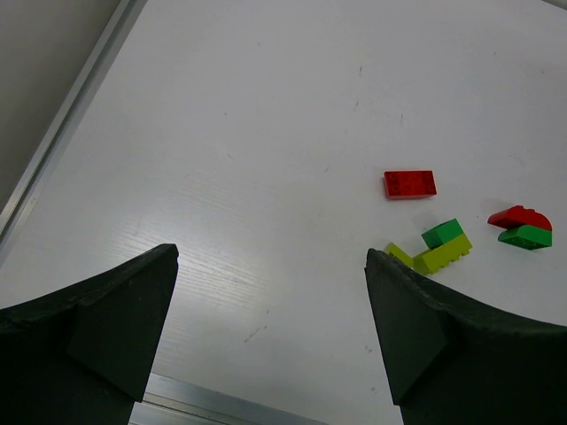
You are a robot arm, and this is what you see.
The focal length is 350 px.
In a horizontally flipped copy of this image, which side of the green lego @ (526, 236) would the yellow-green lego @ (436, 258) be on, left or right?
right
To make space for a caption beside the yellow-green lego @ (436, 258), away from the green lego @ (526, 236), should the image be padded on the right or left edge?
left
